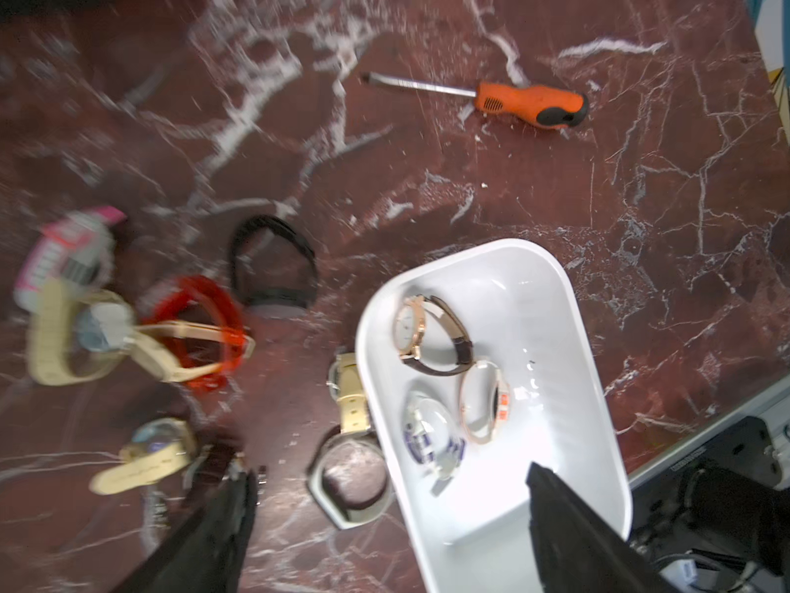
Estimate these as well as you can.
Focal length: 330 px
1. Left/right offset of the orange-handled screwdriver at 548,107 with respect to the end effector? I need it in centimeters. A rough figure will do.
14cm right or so.
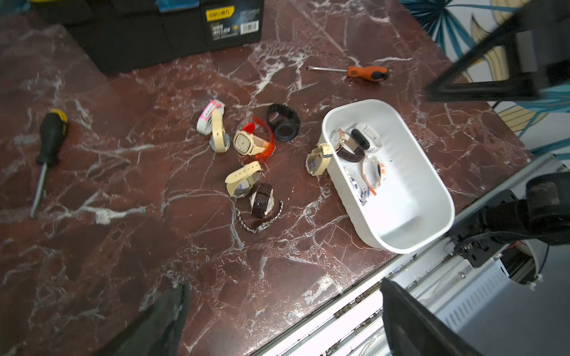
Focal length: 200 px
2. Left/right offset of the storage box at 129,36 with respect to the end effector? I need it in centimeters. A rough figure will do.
26cm left or so.
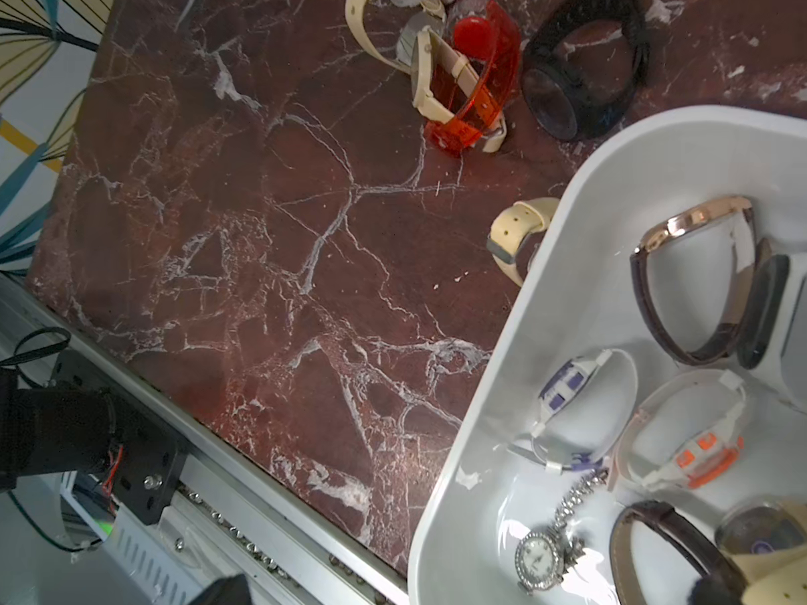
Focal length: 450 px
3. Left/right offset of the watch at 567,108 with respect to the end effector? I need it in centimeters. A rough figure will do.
5cm right or so.
